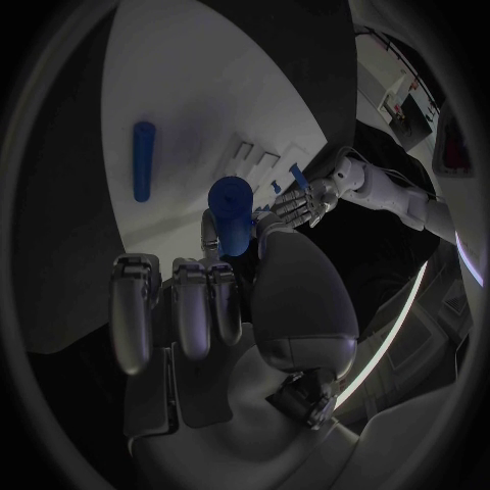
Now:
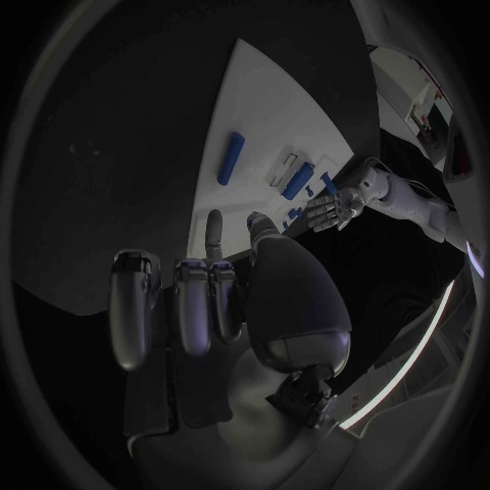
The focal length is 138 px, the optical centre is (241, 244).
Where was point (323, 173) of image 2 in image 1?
[291, 164]
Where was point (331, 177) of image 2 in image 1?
[301, 168]
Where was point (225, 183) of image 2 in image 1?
[144, 198]
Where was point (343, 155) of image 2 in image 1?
[315, 143]
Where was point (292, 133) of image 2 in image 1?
[243, 112]
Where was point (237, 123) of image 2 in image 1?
[143, 108]
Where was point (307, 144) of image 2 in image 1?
[268, 129]
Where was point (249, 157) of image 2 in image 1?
[179, 155]
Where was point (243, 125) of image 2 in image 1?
[154, 108]
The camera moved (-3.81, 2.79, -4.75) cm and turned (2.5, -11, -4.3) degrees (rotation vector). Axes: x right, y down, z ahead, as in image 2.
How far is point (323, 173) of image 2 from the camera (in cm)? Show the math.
Same point in image 1: (291, 164)
Lens distortion: too large to triangulate
Estimated depth ≈ 26.7 cm
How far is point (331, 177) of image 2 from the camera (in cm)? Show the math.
Same point in image 1: (301, 168)
Lens distortion: too large to triangulate
Estimated depth ≈ 30.5 cm
